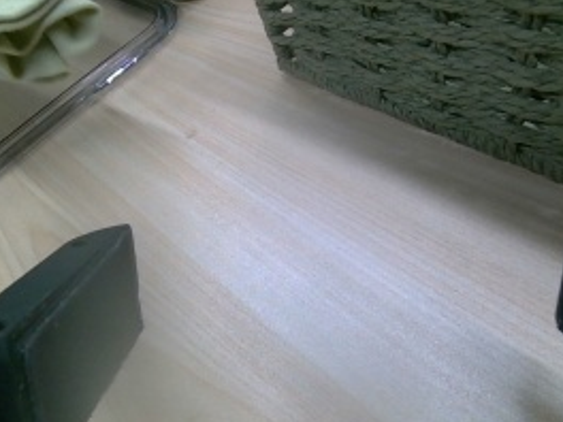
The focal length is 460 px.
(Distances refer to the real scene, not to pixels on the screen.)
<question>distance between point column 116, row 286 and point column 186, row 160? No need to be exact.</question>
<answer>5 inches</answer>
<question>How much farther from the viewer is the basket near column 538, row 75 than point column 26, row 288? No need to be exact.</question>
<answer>2 inches</answer>
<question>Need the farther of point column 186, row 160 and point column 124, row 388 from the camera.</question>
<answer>Point column 186, row 160</answer>
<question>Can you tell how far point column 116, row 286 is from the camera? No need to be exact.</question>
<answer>3 inches</answer>
